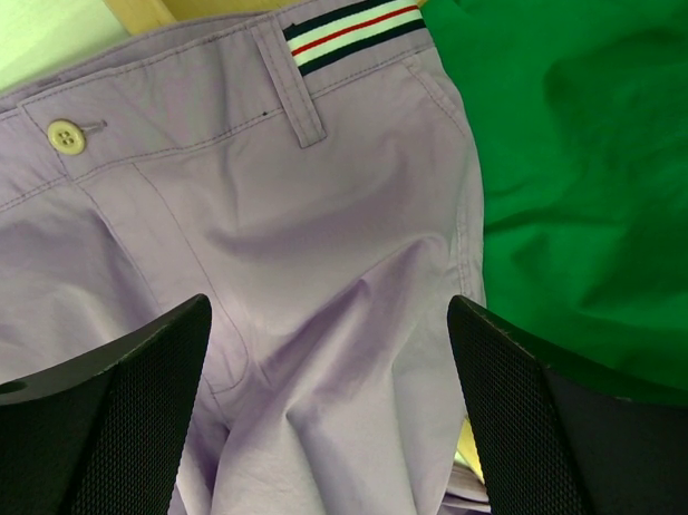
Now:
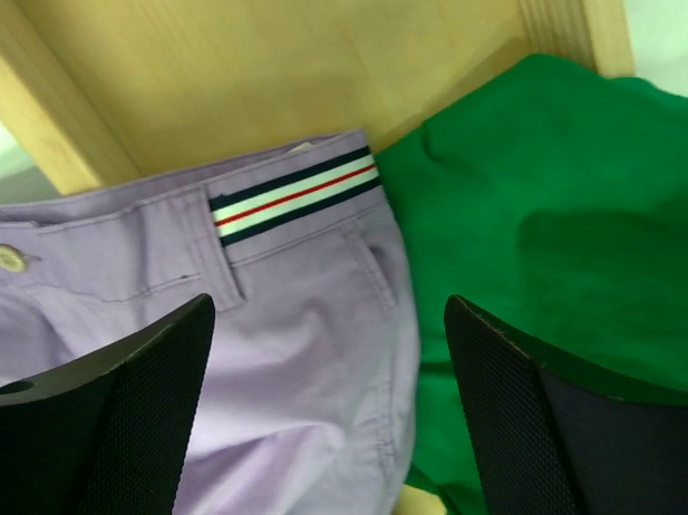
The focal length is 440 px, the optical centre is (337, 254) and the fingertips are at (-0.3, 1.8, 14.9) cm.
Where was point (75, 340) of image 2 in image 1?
[134, 241]
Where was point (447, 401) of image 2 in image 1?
[508, 262]
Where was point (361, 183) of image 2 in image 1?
[412, 20]
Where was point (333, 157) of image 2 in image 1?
out of view
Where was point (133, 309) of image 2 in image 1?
[218, 151]
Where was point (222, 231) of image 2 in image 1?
[298, 60]
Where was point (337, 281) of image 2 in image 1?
[410, 109]
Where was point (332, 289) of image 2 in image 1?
[407, 117]
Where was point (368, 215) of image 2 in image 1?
[423, 52]
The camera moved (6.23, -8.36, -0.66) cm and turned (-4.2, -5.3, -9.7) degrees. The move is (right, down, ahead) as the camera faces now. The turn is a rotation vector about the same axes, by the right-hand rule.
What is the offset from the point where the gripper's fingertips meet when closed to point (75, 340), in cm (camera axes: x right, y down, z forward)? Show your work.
Same point in image 1: (134, 241)
Lens distortion: small
Without the rotation = (134, 241) rotated by (4.2, 5.3, 9.7) degrees = (188, 180)
Disparity in y = 180 - 340 = -160 px
Pixels from centre = 180 - 254 = -74 px
Depth = (focal length * move down - pixels from centre * move ahead) / disparity = (440 * (-8.36) - (-74) * (-0.66)) / (-160) = (-3678.4 - 48.84) / (-160) = -3727.24 / (-160) = 23.3 cm
Right of the camera ≈ -14.1 cm
Down from the camera ≈ 4.6 cm
Offset = (right, down, depth) - fingertips = (-14.1, 4.6, 23.3) - (-0.3, 1.8, 14.9) = (-13.8, 2.8, 8.4) cm
Between the fingers? no
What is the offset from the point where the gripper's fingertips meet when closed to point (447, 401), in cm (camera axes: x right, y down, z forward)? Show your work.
Same point in image 1: (508, 262)
Lens distortion: small
Without the rotation = (508, 262) rotated by (4.2, 5.3, 9.7) degrees = (555, 263)
Disparity in y = 263 - 401 = -138 px
Pixels from centre = 263 - 254 = 9 px
Depth = (focal length * move down - pixels from centre * move ahead) / disparity = (440 * (-8.36) - 9 * (-0.66)) / (-138) = (-3678.4 - (-5.94)) / (-138) = -3672.46 / (-138) = 26.6 cm
Right of the camera = (x - centre x) * depth / focal length = (447 - 337) * 26.6 / 440 = 6.7 cm
Down from the camera = (y - centre y) * depth / focal length = (401 - 254) * 26.6 / 440 = 8.9 cm
Offset = (right, down, depth) - fingertips = (6.7, 8.9, 26.6) - (-0.3, 1.8, 14.9) = (7.0, 7.1, 11.7) cm
Between the fingers? no
